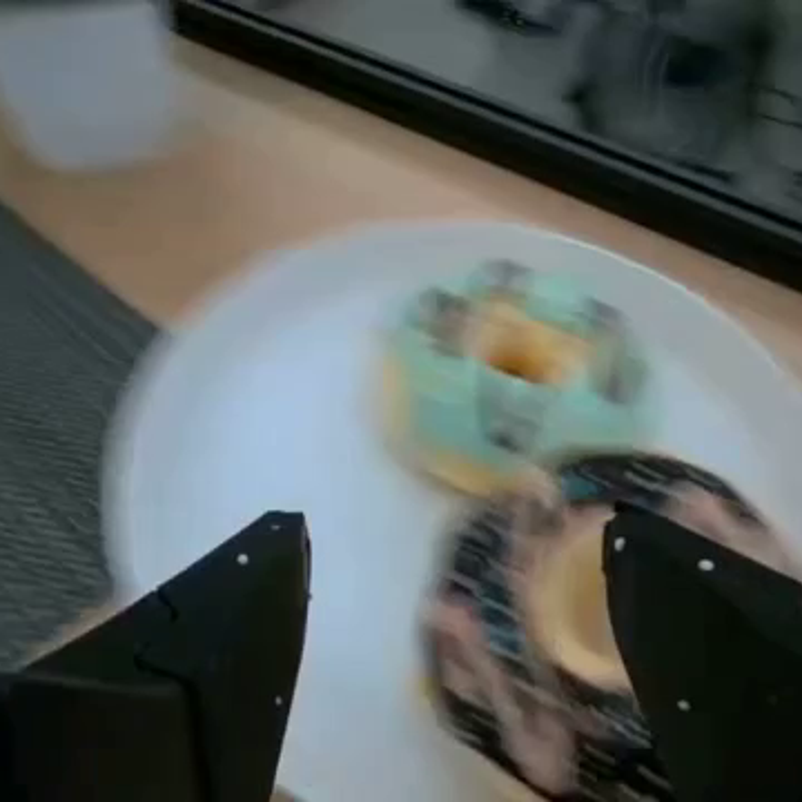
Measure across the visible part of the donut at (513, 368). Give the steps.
Physical span ≈ 8.2 cm
Opposite edges: (383, 409), (630, 333)
Apparent span = √((630 − 383)² + (409 − 333)²) = 258 px
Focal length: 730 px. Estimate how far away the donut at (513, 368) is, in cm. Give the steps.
Depth = focal length × physical span / apparent span = 730 × 8.2 / 258 = 23.2 cm
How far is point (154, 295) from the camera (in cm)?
26.2
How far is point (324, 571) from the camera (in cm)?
18.7
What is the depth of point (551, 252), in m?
0.259
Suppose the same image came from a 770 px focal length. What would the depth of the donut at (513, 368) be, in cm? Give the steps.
Depth = focal length × physical span / apparent span = 770 × 8.2 / 258 = 24.5 cm
